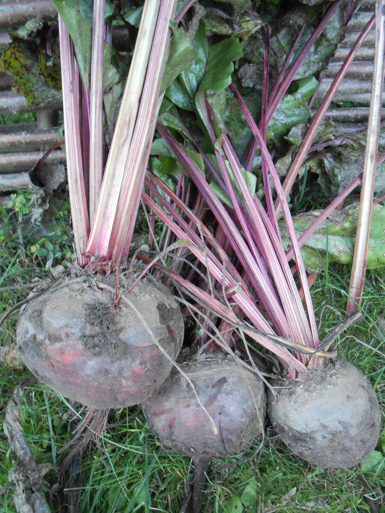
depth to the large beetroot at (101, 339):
30 cm.
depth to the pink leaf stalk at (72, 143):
34 cm.
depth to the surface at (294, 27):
39 cm.
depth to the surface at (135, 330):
30 cm.
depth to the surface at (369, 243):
39 cm.
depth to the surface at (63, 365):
30 cm.
